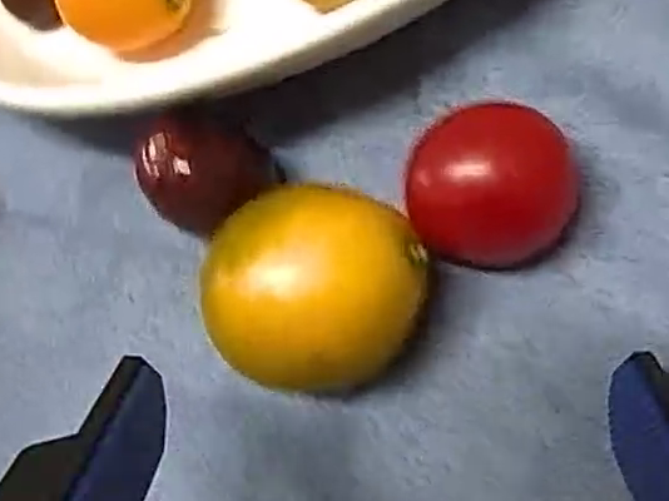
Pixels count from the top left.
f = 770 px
To crop this photo so the yellow fruit located at (315, 281) stays in but the dark wrinkled fruit located at (197, 168) is cut off, which side should I trim from, right or left? -> left
If the red tomato located at (489, 184) slid sideways at a constant speed, which way, right or left, would get it out of the photo sooner? -> right
In pixel coordinates, is x of the red tomato located at (489, 184) minus x of the yellow fruit located at (315, 281) positive or negative? -> positive
For the shortest reach from an image edge to the dark wrinkled fruit located at (197, 168), should the arm enter from the left or right edge? -> left
Turn the image upside down: which of the dark wrinkled fruit located at (197, 168) or the yellow fruit located at (315, 281) would now appear higher? -> the yellow fruit
